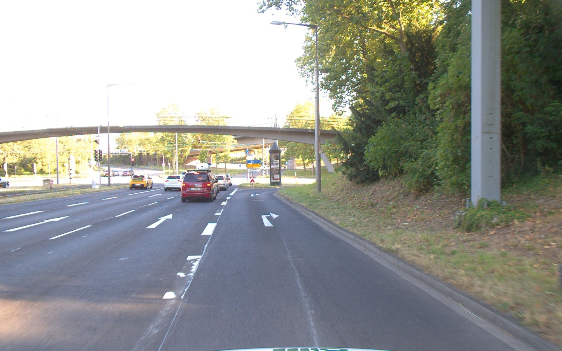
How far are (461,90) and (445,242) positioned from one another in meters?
5.18

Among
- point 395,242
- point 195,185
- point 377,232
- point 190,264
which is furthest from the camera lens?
point 195,185

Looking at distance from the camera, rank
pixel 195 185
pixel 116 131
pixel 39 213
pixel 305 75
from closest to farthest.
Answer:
pixel 39 213 → pixel 195 185 → pixel 305 75 → pixel 116 131

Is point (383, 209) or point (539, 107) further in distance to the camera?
point (383, 209)

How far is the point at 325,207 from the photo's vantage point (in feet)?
59.8

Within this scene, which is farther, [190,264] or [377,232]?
[377,232]

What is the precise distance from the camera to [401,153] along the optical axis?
18502 millimetres

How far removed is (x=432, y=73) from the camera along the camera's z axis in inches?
936

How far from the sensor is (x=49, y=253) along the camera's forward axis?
949 centimetres

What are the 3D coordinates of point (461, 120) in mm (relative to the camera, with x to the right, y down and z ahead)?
(4654, -1321, 12520)

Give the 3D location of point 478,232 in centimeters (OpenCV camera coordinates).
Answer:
(386, 113, 944)

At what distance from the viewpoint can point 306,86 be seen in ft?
152

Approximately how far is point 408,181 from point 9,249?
11926 millimetres

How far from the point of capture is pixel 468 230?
9.84 metres

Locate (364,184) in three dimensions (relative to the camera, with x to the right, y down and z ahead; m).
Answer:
(4.08, 0.58, 24.27)

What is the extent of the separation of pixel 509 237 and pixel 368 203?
9.47 meters

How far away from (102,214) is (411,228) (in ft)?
41.6

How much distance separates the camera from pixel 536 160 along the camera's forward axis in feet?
39.2

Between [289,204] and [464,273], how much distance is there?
57.3ft

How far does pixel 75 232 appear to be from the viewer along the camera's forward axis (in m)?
13.0

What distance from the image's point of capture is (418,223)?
11910mm

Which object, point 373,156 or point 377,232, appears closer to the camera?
point 377,232

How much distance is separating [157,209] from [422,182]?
11315mm
